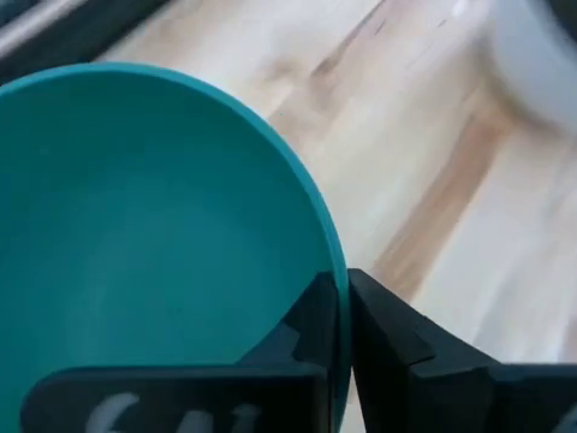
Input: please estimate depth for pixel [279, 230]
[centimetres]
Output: 13.4 cm
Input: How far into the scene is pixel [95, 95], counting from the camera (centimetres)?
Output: 12.0 cm
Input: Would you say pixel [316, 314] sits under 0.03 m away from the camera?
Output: no
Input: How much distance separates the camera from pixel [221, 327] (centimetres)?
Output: 14.7 cm
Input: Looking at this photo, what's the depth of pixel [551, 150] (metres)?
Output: 0.271 m
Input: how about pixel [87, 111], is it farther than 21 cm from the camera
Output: no
